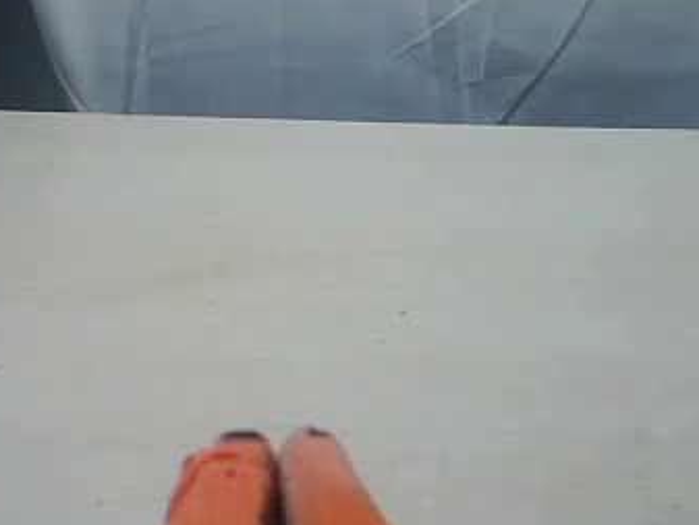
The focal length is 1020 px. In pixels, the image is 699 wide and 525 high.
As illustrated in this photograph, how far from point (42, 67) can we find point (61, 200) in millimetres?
228

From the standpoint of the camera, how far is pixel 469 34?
761mm

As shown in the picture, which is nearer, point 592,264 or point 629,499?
point 629,499

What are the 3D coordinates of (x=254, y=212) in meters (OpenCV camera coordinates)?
(-0.054, -0.028, 0.570)

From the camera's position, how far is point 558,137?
0.681 m

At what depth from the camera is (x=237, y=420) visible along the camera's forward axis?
416 mm

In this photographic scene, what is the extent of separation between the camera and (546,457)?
0.412 metres

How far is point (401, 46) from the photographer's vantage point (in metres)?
0.763

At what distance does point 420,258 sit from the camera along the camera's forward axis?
0.537 metres

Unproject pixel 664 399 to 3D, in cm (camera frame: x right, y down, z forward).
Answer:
(13.3, 5.8, 45.0)

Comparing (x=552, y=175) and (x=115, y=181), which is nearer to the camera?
(x=115, y=181)

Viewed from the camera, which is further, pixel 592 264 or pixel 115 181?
pixel 115 181

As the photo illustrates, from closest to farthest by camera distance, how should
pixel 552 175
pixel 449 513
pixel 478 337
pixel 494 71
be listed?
1. pixel 449 513
2. pixel 478 337
3. pixel 552 175
4. pixel 494 71

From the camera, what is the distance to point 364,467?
398 mm

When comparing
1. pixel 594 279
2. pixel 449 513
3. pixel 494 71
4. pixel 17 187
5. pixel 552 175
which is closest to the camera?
pixel 449 513

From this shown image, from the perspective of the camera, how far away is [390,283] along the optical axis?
0.515 metres

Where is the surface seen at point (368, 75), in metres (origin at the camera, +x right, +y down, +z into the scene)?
(0.014, -0.142, 0.773)

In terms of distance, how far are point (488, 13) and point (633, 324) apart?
1.092 feet

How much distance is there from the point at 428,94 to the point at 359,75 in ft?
0.180

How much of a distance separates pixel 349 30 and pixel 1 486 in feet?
1.559

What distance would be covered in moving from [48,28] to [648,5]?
1.414 ft

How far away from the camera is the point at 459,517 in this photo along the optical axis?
0.379 meters

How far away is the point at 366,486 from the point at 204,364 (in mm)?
99
